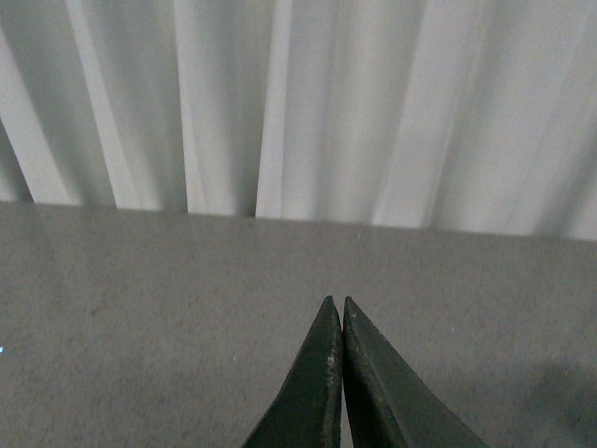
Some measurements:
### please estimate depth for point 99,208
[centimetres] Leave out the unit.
70.4

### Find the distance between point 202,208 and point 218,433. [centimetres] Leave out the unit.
41.7

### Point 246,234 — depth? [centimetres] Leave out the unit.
64.1

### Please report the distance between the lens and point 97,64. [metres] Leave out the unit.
0.537

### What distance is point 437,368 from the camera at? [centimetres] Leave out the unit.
42.0

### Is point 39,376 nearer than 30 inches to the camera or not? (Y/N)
Y

